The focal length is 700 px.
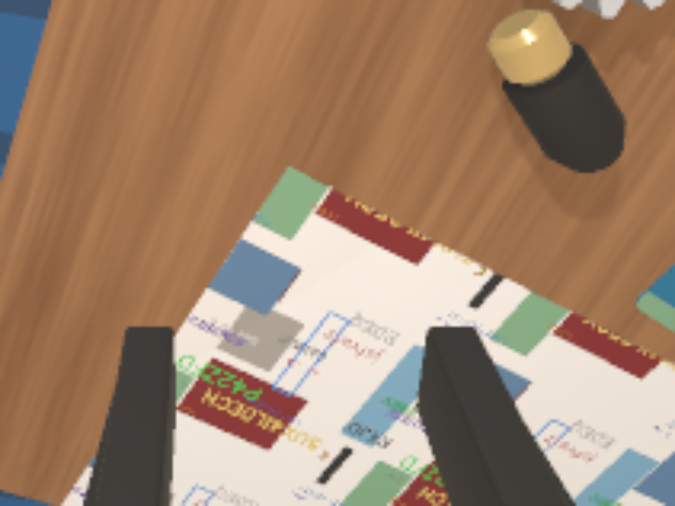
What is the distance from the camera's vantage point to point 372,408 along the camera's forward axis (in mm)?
242

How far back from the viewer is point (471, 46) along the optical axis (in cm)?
18.0

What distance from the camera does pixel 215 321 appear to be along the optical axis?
0.216 metres

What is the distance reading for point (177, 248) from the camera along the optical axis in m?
0.200

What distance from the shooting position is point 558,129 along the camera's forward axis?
6.94 inches

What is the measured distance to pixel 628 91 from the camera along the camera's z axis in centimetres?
19.4

